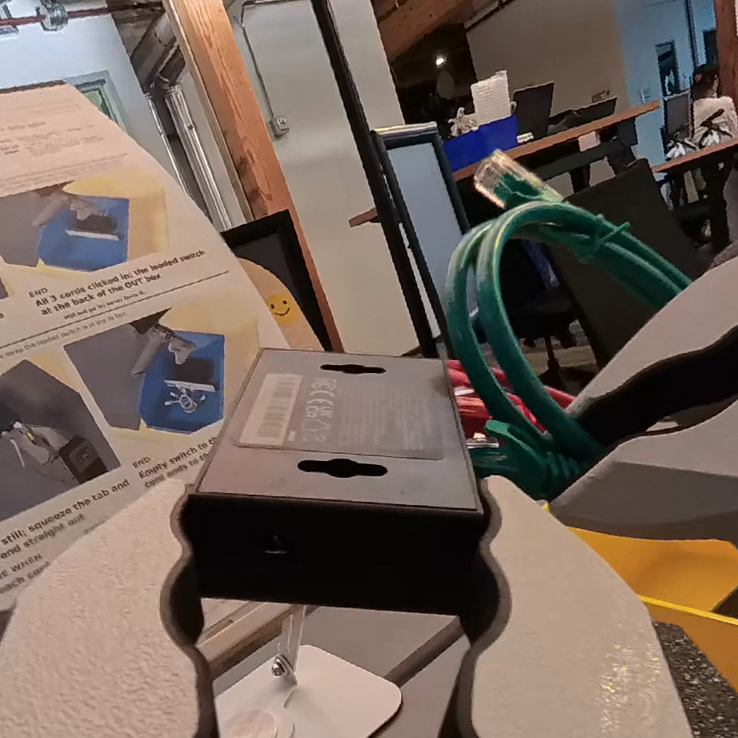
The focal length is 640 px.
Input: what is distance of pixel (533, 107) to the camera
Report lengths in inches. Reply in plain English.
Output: The estimated depth of pixel (533, 107) from the camera is 118 in.
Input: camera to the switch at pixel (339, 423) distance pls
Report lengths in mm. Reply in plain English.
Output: The switch at pixel (339, 423) lies at roughly 139 mm from the camera.
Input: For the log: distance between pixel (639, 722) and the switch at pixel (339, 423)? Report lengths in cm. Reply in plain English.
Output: Measured point to point, pixel (639, 722) and the switch at pixel (339, 423) are 8 cm apart.
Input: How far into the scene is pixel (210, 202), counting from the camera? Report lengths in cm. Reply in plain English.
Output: Pixel (210, 202) sits 496 cm from the camera.
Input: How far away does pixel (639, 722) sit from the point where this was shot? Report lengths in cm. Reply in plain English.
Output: Seen from the camera, pixel (639, 722) lies at a depth of 7 cm.
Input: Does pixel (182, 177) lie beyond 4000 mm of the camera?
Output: Yes
